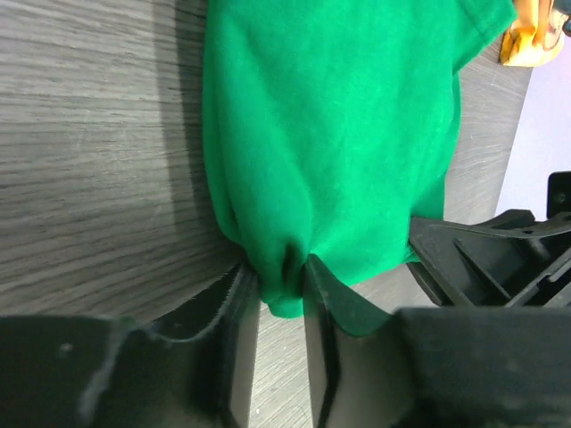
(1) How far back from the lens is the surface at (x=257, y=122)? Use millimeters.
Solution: 116 millimeters.
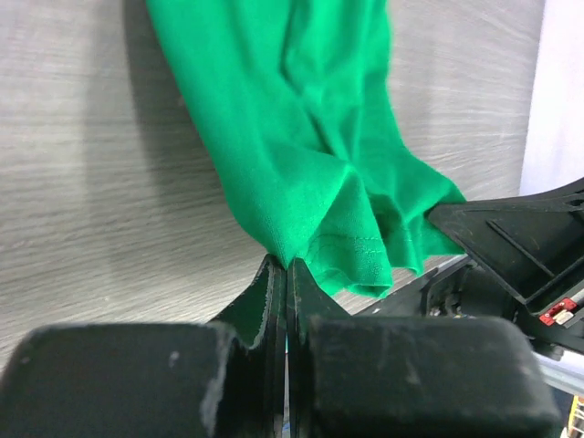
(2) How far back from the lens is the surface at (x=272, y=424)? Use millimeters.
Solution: 78 millimeters.
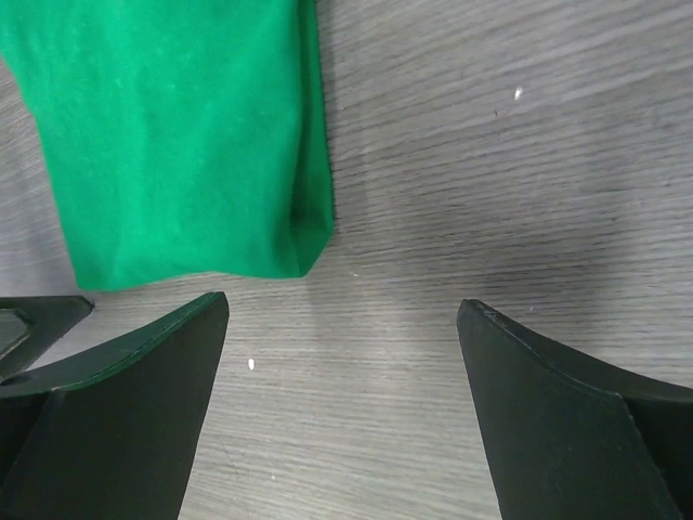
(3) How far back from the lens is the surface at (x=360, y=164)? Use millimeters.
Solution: 172 millimeters.
